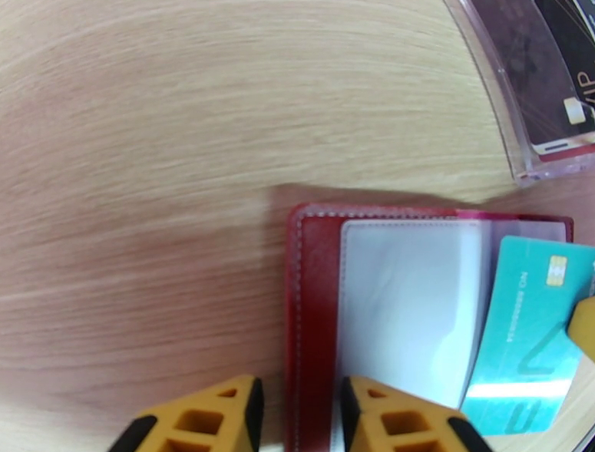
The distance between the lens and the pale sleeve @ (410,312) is 3.7 inches.
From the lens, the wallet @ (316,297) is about 3.4 inches away.
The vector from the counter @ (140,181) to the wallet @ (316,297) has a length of 2.4 inches.
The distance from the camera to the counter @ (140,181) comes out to 3.4 inches.
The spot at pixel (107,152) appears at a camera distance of 3.3 inches.
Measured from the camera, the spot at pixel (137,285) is 3.4 inches away.
